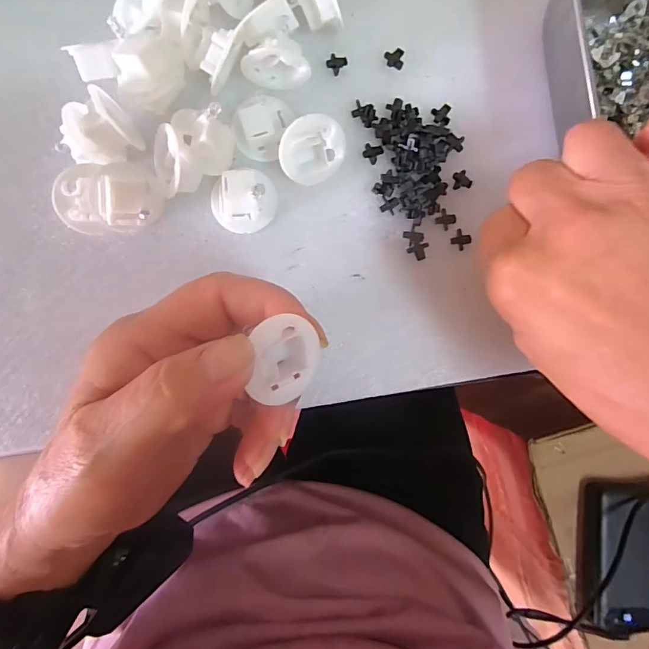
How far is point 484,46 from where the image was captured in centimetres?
22.0

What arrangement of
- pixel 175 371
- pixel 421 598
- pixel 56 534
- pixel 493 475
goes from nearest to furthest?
pixel 175 371 → pixel 56 534 → pixel 421 598 → pixel 493 475

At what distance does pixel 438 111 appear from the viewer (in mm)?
220

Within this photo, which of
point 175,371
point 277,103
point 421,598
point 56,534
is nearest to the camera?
point 175,371

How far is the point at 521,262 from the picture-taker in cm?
15.4

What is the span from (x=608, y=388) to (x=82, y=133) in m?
0.227

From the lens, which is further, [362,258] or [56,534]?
[362,258]

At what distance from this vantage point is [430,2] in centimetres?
21.6

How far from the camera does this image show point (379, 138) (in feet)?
0.710

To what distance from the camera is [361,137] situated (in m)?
0.217

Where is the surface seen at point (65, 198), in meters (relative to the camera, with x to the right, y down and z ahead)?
(-0.117, -0.057, 0.186)

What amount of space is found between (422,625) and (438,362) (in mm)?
186

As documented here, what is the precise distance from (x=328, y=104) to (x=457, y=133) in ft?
0.224

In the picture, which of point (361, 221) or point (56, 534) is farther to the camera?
point (361, 221)

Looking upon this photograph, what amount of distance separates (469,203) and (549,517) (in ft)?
1.494

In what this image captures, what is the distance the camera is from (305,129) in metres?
0.193

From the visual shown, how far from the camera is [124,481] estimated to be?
140 millimetres

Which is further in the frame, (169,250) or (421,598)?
(421,598)

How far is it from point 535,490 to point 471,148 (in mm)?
453

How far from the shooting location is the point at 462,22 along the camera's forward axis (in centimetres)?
21.8

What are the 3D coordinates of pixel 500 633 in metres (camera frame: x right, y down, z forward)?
(0.129, 0.227, 0.331)

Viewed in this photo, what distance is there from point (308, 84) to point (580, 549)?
58.7 centimetres

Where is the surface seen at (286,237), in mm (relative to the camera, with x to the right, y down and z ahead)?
(-20, -45, 213)
